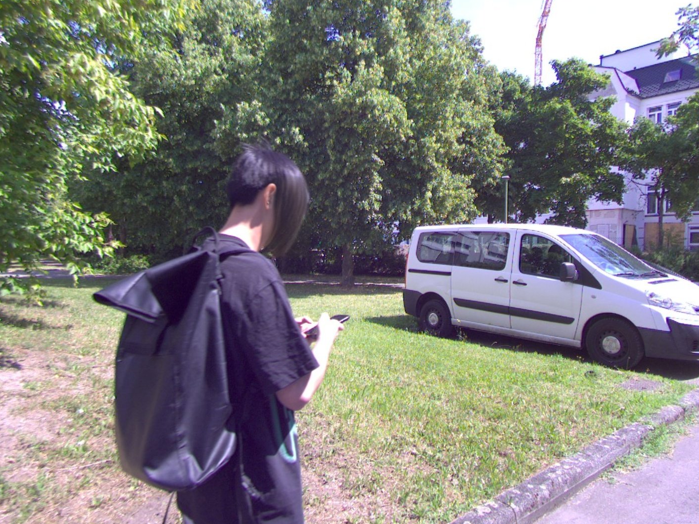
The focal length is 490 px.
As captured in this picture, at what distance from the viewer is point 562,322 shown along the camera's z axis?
689 centimetres

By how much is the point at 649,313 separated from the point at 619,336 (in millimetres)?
456

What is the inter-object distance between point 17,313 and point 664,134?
2376 cm

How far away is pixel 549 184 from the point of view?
21980 mm

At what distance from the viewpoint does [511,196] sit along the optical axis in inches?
976

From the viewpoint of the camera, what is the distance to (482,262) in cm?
816

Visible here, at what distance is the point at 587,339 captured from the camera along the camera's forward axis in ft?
21.8

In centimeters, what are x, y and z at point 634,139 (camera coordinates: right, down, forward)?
(1158, -480, 2016)

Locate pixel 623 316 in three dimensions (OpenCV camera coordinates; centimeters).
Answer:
(349, 66, 634)

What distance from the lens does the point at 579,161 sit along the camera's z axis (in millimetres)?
24615

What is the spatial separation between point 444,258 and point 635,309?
3.20m

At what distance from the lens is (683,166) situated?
2036 cm

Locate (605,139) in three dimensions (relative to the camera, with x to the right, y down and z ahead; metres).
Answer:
(11.29, -5.22, 21.88)

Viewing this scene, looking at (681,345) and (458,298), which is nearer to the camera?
(681,345)

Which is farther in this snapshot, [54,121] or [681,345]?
[681,345]

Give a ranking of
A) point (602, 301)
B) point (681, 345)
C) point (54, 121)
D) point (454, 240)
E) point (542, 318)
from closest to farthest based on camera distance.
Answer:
point (54, 121) < point (681, 345) < point (602, 301) < point (542, 318) < point (454, 240)

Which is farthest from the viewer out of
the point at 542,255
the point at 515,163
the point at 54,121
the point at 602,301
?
the point at 515,163

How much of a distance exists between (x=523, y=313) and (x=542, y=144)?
64.9 ft

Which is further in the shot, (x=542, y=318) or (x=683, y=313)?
(x=542, y=318)

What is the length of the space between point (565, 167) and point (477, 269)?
16061 millimetres

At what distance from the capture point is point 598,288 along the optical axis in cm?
652

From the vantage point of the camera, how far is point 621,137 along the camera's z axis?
70.2 feet

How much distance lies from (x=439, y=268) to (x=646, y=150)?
15.6 metres
